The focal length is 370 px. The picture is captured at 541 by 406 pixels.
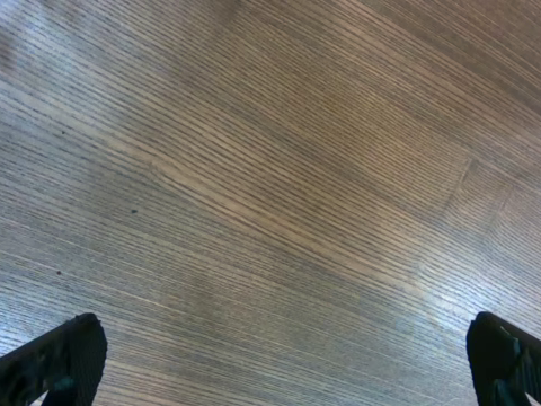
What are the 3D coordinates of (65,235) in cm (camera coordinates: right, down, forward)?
(-9.9, 1.6, 18.2)

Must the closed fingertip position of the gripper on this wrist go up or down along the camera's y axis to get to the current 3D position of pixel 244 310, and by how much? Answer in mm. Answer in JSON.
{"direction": "down", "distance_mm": 25}

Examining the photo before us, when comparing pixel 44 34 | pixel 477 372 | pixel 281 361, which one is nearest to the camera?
pixel 477 372

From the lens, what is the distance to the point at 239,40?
19.0 cm

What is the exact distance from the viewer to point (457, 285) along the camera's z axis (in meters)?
0.227

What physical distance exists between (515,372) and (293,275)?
138mm

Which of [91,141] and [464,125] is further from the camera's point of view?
[464,125]

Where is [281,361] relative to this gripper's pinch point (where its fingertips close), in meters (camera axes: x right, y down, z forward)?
(0.002, 0.057, 0.114)

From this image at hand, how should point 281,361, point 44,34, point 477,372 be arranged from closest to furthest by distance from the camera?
point 477,372 < point 44,34 < point 281,361

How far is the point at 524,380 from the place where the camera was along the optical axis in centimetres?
7.1

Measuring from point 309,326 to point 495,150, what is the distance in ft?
0.527

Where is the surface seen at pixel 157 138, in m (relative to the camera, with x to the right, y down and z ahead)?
(-0.057, -0.033, 0.187)

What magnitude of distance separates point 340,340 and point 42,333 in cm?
15.8

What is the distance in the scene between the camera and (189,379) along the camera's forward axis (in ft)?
0.655

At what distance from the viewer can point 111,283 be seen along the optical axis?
0.616 ft

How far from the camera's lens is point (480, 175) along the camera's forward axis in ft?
0.736

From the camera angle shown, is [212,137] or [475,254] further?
[475,254]

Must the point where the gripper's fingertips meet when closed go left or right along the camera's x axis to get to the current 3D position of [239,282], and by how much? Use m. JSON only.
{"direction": "left", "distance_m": 0.021}

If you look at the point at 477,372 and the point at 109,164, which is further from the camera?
the point at 109,164

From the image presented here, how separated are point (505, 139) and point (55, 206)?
261 millimetres

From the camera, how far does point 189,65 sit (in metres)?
0.187

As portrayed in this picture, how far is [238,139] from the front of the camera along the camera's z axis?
0.194 meters

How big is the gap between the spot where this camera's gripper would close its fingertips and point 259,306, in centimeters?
11.1

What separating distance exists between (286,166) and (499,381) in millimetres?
142

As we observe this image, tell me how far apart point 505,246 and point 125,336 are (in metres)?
0.237

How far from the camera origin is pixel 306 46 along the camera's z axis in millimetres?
197

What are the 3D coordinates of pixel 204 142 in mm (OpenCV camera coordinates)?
(-34, -31, 191)
